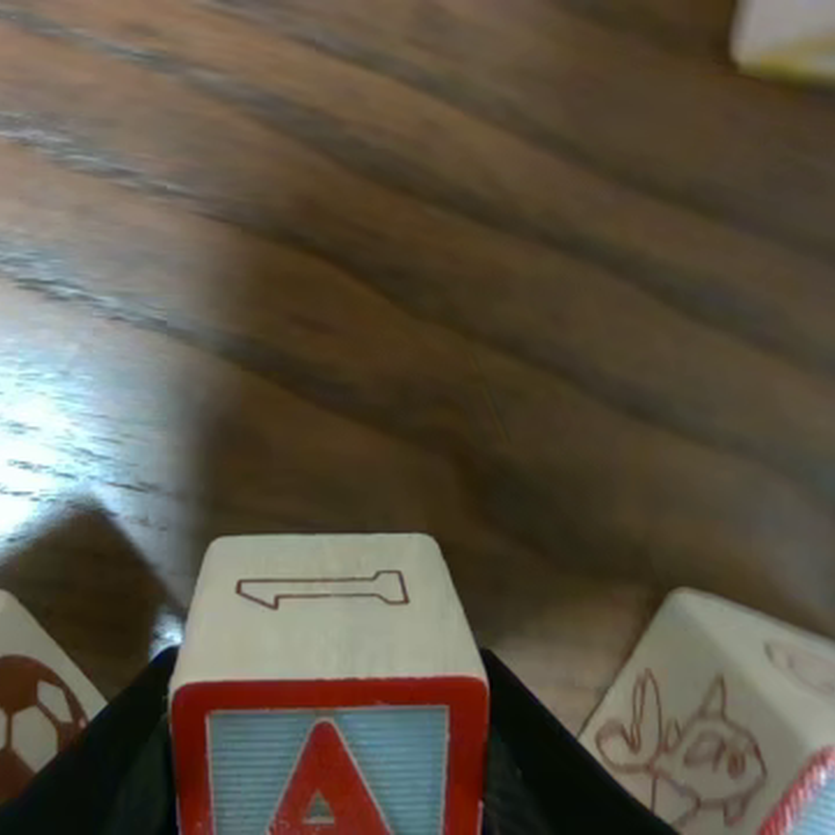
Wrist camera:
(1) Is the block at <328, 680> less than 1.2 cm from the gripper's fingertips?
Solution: Nope.
